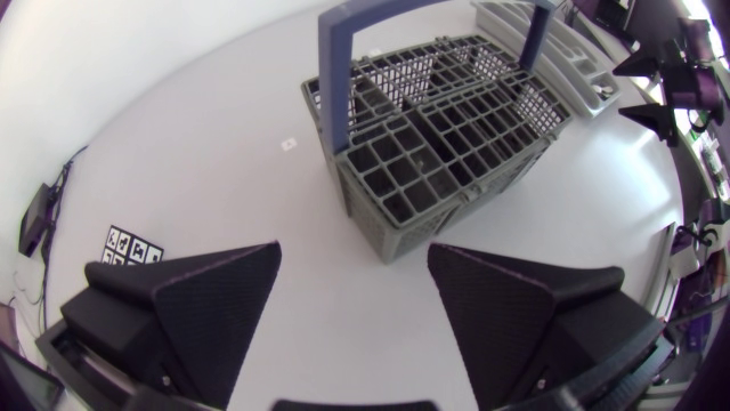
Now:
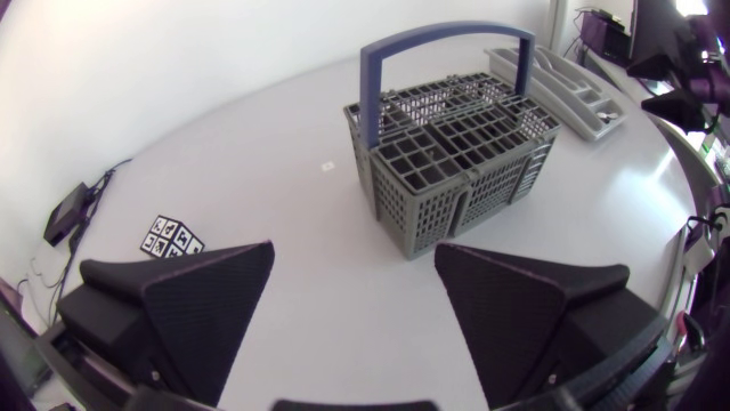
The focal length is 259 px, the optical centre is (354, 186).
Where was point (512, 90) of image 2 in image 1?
[516, 63]
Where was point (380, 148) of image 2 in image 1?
[350, 153]
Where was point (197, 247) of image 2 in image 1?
[157, 256]
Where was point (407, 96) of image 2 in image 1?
[384, 65]
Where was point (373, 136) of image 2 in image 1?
[340, 135]
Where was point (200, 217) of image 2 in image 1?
[156, 216]
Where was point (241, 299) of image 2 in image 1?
on the gripper
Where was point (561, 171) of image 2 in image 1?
[556, 151]
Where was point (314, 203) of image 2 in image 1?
[275, 194]
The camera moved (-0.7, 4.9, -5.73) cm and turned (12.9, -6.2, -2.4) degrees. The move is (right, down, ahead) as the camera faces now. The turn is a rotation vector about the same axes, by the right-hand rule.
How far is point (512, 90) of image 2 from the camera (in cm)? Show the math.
Same point in image 1: (516, 63)
Lens distortion: too large to triangulate
Depth by eye ≈ 26.8 cm
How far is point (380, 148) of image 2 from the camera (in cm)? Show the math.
Same point in image 1: (350, 153)
Lens distortion: small
Without the rotation = (350, 153) rotated by (-12.9, 6.2, 2.4) degrees = (378, 212)
Disparity in y = 212 - 148 = 64 px
Pixels from centre = 212 - 186 = 26 px
Depth = (focal length × move down - pixels from centre × move ahead) / disparity = (259 × 4.9 - 26 × (-5.73)) / 64 = (1269.1 - (-148.98)) / 64 = 1418.08 / 64 = 22.2 cm
